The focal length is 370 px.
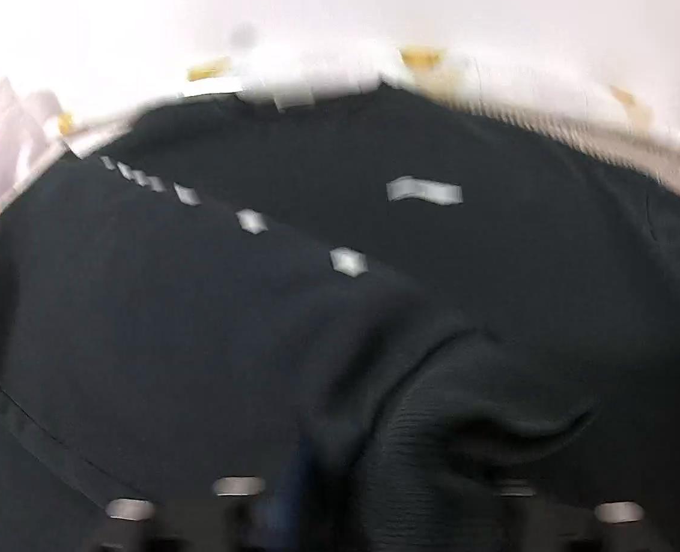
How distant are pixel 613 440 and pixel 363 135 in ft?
0.88

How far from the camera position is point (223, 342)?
15.3 centimetres

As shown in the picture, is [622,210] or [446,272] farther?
[622,210]

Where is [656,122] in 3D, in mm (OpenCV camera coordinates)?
(355, -196, 283)

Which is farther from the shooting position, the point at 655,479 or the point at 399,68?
the point at 399,68

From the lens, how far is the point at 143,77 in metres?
0.40

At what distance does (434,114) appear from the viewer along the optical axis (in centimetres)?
31.0

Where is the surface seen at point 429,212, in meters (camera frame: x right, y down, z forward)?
(0.053, -0.039, 0.214)

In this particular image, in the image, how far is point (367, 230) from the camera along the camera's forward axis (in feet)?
0.68

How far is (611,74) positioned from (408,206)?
36.1cm

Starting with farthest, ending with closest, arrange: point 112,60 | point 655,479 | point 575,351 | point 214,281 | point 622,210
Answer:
point 112,60, point 622,210, point 214,281, point 575,351, point 655,479

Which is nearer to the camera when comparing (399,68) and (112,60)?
(399,68)

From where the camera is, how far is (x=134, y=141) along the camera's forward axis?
293 millimetres

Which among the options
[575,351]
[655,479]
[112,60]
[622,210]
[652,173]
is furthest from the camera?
[112,60]

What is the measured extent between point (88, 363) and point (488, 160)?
0.29 m

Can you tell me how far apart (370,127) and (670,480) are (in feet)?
1.03

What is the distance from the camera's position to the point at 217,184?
25.0 cm

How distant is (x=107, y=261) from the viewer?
19.4 cm

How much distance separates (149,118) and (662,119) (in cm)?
56.6

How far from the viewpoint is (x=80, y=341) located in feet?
0.53

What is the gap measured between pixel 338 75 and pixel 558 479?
1.233 ft

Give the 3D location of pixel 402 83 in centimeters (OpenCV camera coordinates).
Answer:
(5.7, -19.4, 33.1)

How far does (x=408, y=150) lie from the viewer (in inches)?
10.49
